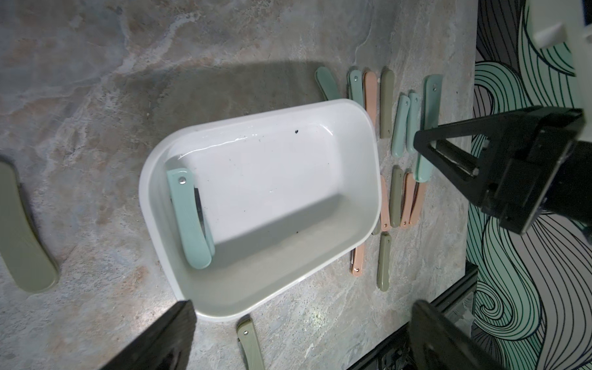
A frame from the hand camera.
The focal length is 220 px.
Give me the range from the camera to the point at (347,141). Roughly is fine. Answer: Close to 12 inches.
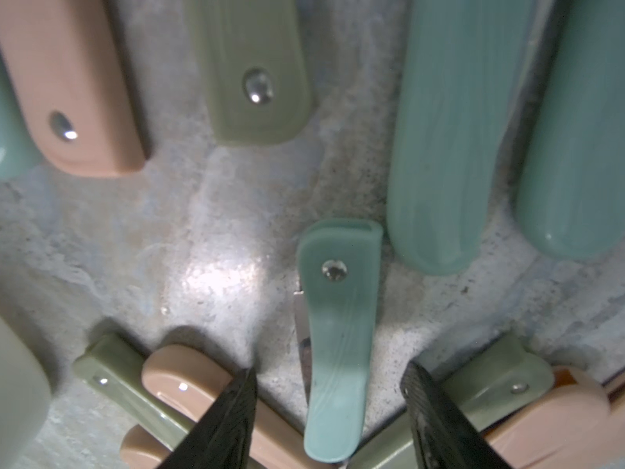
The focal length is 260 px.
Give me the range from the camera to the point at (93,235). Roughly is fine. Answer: Close to 3 inches.
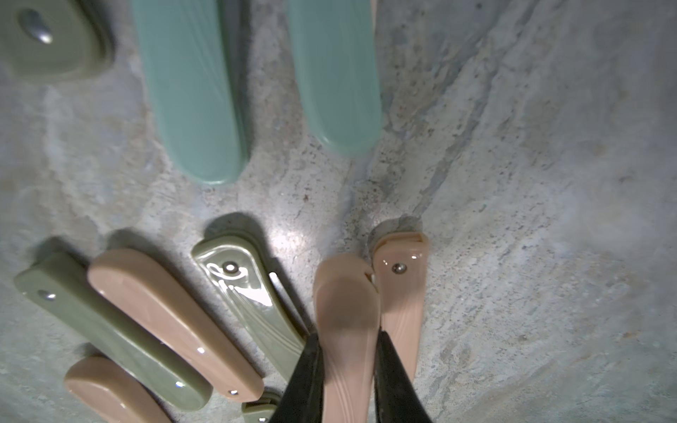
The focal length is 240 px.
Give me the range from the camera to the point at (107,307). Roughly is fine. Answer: Close to 4 inches.
